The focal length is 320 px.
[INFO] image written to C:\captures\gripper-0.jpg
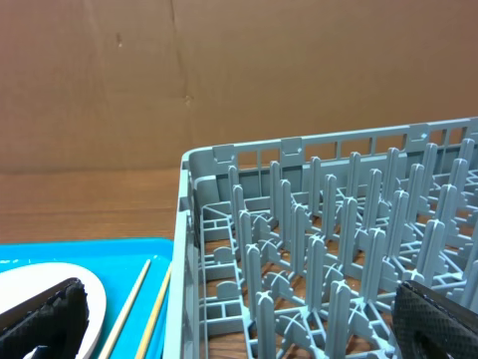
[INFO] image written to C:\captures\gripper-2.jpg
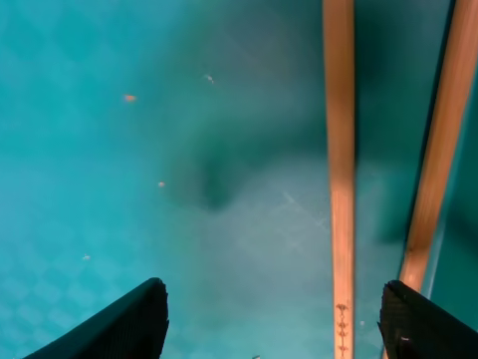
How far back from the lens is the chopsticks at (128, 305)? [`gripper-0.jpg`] Roughly 13 in from the viewpoint.
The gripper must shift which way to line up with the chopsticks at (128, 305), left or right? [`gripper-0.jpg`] Left, I think.
